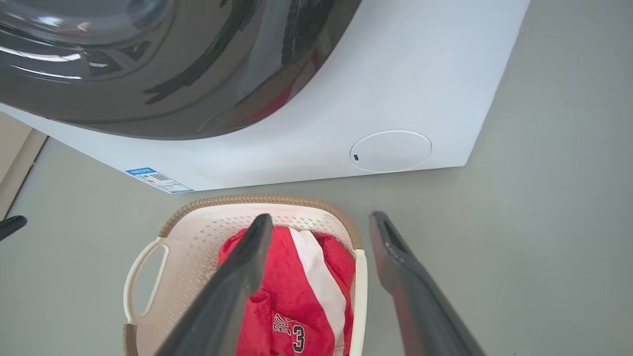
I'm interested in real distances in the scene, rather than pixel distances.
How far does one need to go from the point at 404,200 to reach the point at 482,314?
178 mm

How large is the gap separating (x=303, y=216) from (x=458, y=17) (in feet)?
0.870

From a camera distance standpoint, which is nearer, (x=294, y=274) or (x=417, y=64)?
(x=417, y=64)

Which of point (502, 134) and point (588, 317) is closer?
point (588, 317)

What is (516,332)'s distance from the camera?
28.4 centimetres

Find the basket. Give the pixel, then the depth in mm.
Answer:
(198, 242), 386 mm

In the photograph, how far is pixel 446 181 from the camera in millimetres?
386

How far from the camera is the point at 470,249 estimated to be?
1.109 feet

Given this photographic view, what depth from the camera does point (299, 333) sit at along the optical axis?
31.6 cm

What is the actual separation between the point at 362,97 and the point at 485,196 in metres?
0.256

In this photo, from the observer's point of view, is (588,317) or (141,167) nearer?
(588,317)

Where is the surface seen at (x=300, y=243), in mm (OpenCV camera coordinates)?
(-26, 95, 355)

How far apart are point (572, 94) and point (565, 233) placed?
0.777 feet

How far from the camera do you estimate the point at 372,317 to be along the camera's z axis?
0.339 m

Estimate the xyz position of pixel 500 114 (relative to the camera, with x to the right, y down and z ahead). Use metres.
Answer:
(0.307, -0.108, 0.404)

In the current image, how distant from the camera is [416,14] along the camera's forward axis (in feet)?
0.566

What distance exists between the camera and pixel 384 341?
322mm

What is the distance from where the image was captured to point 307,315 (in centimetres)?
32.4
